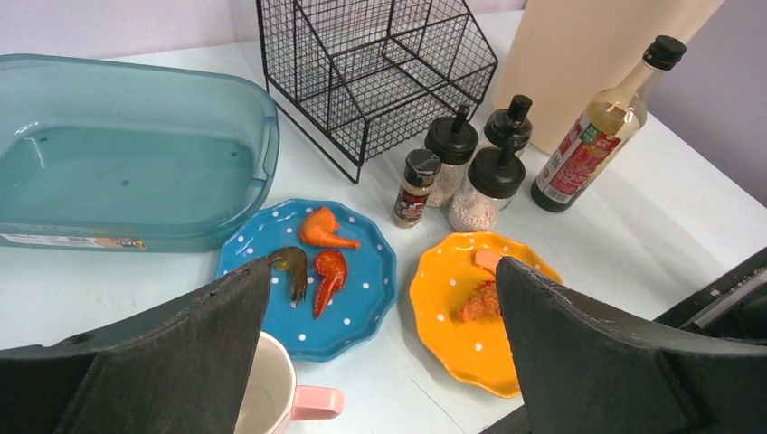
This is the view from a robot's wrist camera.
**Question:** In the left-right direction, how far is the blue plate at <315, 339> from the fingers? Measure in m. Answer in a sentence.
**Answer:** The side offset from the fingertips to the blue plate at <315, 339> works out to 0.071 m left.

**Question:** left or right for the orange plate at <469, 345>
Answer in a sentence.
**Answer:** The side of the gripper that the orange plate at <469, 345> is on is the right.

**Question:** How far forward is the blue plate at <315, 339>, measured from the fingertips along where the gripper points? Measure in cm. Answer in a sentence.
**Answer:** The approach depth from the fingertips to the blue plate at <315, 339> is about 8.0 cm.

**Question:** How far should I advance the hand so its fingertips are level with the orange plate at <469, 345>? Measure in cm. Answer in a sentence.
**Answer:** The axial distance from the jaws to the orange plate at <469, 345> is 8.3 cm.

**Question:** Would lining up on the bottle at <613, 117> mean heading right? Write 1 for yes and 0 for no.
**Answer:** 1

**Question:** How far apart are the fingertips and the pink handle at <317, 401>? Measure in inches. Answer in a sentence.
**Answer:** From the end effector fingertips to the pink handle at <317, 401> it is 7.3 in.

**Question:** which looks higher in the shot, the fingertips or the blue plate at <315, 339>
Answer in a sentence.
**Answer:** The fingertips are higher in the shot.

